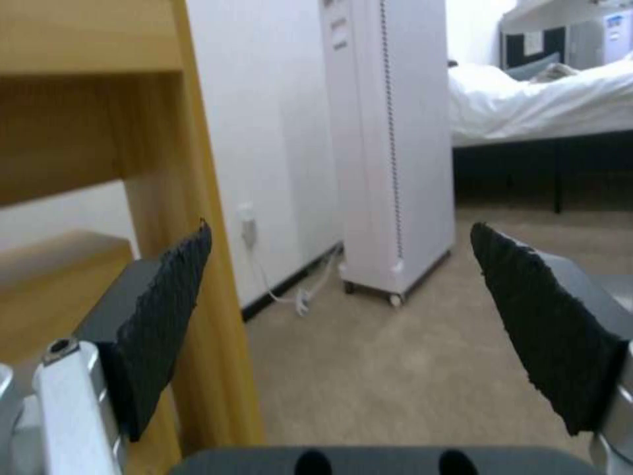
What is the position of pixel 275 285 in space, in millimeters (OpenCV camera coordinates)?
(-177, 166, 1405)

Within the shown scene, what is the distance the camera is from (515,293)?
10.0cm

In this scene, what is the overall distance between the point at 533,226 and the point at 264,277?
51.01 inches

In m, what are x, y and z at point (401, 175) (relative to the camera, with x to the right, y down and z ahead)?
(0.289, -0.152, 1.086)

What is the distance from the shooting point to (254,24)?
1.271m

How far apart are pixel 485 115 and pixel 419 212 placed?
0.886m

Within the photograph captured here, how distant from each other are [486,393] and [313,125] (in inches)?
43.94

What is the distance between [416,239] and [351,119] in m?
0.405

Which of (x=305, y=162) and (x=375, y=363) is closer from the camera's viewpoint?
(x=375, y=363)

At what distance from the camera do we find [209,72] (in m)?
1.139

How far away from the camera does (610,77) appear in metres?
1.419

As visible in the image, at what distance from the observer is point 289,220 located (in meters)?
1.446

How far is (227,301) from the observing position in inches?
21.31

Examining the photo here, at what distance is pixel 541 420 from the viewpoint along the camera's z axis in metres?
0.678

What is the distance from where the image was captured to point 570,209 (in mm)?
1626

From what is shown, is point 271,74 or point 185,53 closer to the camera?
point 185,53

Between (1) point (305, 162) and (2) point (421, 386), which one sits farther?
(1) point (305, 162)
